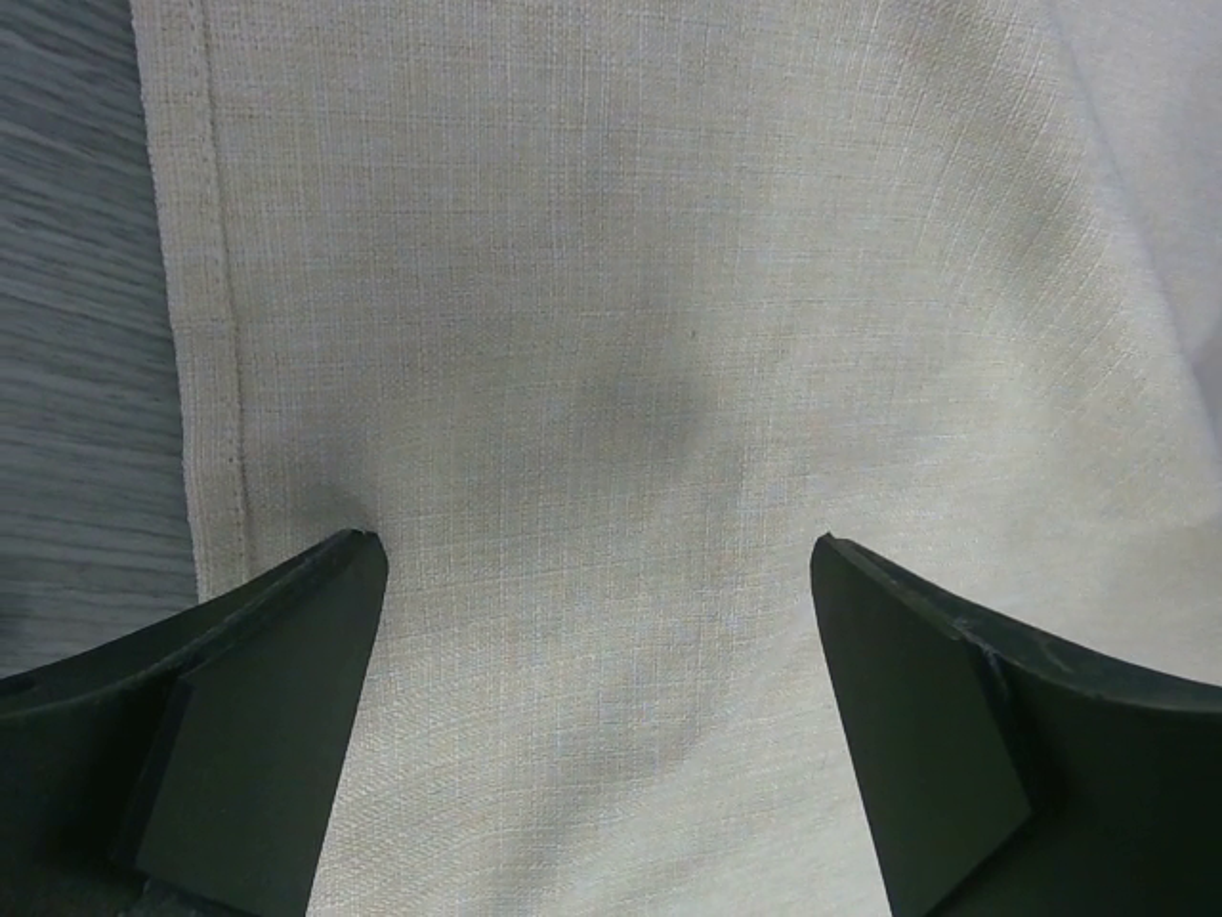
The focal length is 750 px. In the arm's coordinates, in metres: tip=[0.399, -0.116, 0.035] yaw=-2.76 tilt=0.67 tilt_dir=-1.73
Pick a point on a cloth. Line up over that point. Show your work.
Cloth: pixel (592, 300)
Where the gripper would land: (559, 516)
Offset right in the image ≈ 0.008 m
Offset up in the image ≈ 0.047 m
Image right, in the arm's axes = (cos(yaw), sin(yaw)) = (cos(-2.76), sin(-2.76)) = (-0.928, -0.372)
Image up, in the arm's axes = (-sin(yaw), cos(yaw)) = (0.372, -0.928)
Move = offset right × image right + offset up × image up = 0.008 × (-0.928, -0.372) + 0.047 × (0.372, -0.928) = (0.010, -0.047) m
New position = tip + move = (0.399, -0.116) + (0.010, -0.047) = (0.409, -0.163) m
Length of the move = √(0.010² + (-0.047)²) = 0.048 m
Already lined up (within 0.02 m)? 0.048 ≥ 0.02, so no
